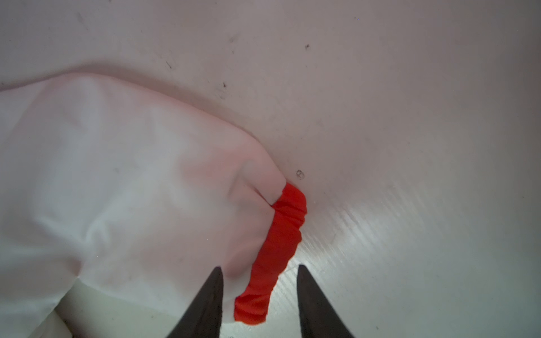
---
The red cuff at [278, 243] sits 115 millimeters from the camera.
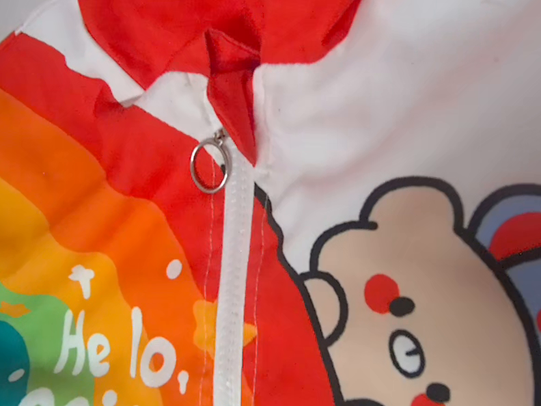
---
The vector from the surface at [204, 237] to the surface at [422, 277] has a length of 92 millimeters.
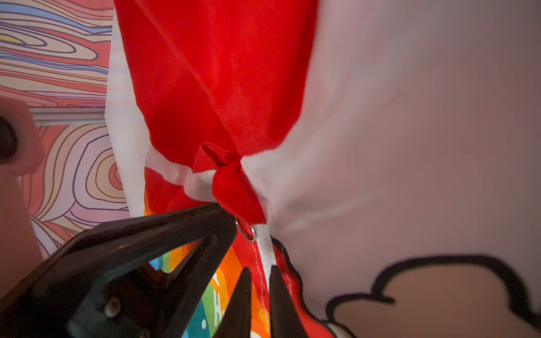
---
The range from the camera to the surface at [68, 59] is 372 millimeters.
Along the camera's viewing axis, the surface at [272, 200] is 105 millimeters out.
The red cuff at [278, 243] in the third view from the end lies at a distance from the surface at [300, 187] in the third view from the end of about 36 millimeters.
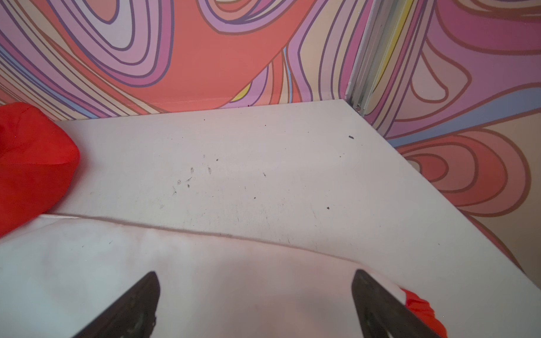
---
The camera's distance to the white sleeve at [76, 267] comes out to 162 millimeters.
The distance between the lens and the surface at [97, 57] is 327 millimeters.
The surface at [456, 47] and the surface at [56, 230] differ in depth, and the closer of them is the surface at [56, 230].
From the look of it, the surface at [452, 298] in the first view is 119 millimeters from the camera.
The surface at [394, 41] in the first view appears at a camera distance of 111 millimeters.
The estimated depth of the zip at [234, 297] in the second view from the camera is 187 millimeters.
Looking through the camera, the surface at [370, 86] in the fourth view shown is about 433 millimeters away.
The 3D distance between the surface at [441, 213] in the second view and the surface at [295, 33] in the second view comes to 85 millimeters.
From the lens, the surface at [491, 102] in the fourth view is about 252 millimeters away.
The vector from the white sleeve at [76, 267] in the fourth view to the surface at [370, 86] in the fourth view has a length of 526 millimeters.
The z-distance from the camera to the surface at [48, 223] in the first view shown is 121 millimeters.
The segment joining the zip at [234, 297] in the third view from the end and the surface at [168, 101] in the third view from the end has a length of 87 millimeters.
